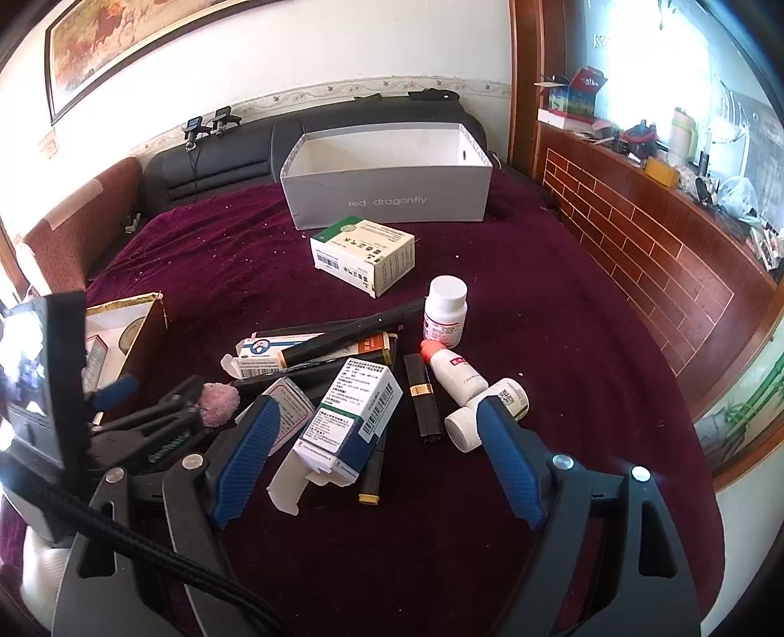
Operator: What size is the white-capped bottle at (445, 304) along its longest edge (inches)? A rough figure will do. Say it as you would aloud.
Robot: Two inches.
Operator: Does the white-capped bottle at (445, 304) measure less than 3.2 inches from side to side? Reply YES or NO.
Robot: YES.
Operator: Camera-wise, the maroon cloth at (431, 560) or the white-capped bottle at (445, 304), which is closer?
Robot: The maroon cloth.
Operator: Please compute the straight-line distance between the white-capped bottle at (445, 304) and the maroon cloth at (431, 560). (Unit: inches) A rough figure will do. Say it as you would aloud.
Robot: Seven inches.
